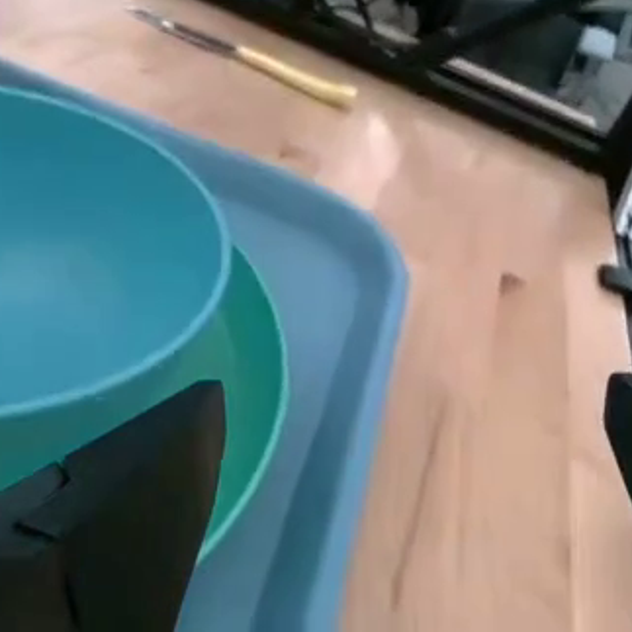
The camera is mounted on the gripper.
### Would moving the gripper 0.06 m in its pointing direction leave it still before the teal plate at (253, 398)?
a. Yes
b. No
a

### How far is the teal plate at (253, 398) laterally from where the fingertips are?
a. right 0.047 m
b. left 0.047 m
b

